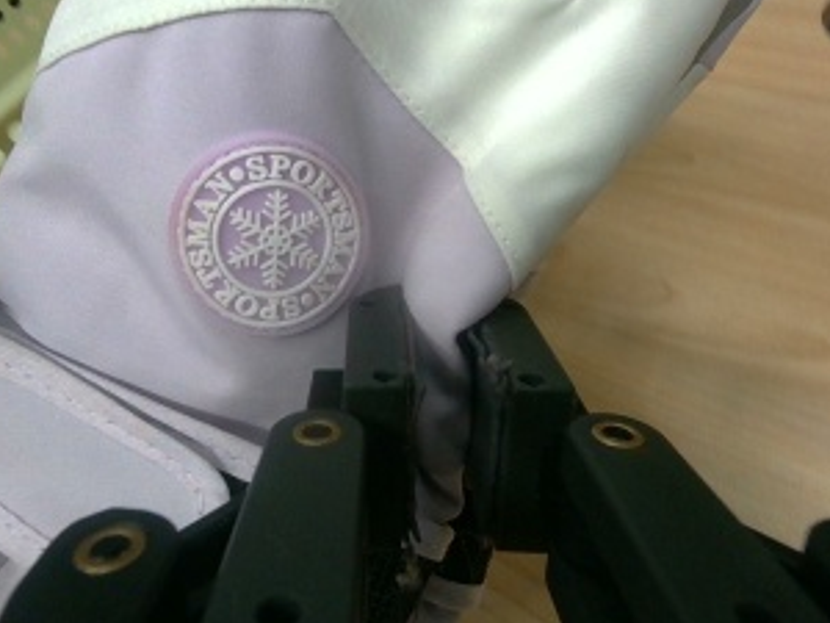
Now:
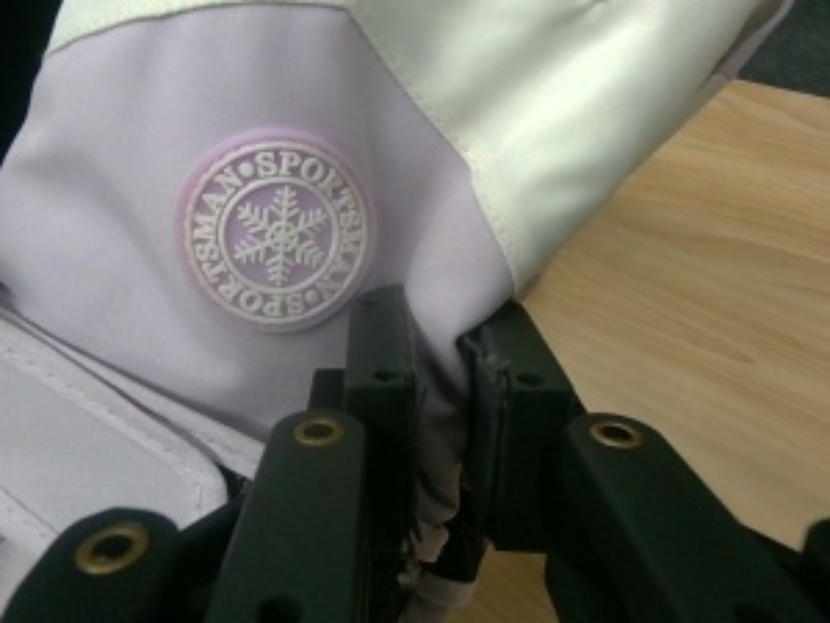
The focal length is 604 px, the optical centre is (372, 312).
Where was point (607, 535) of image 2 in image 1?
on the gripper
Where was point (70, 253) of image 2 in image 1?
moved
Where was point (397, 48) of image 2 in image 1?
moved
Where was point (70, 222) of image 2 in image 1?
moved
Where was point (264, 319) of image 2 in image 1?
moved
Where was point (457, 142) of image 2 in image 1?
moved
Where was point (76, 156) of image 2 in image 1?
moved
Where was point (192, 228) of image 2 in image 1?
moved
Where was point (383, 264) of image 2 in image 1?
moved
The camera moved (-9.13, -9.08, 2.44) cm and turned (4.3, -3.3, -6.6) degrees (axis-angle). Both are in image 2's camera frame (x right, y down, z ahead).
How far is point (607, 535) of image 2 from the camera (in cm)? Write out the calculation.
Same point in image 1: it moves with the camera, so can't triangulate
Depth ~ 5.9 cm
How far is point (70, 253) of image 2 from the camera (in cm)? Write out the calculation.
Same point in image 1: it moved, so can't triangulate
Depth ~ 9.5 cm
